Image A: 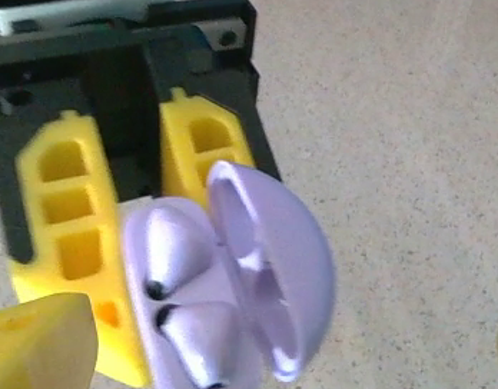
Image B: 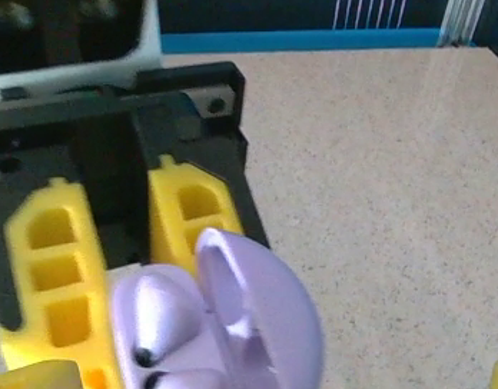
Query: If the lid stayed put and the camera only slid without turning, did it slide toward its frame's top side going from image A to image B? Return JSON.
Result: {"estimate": "yes"}
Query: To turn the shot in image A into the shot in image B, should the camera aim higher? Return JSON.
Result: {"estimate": "yes"}
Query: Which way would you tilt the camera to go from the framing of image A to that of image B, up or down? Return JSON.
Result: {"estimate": "up"}
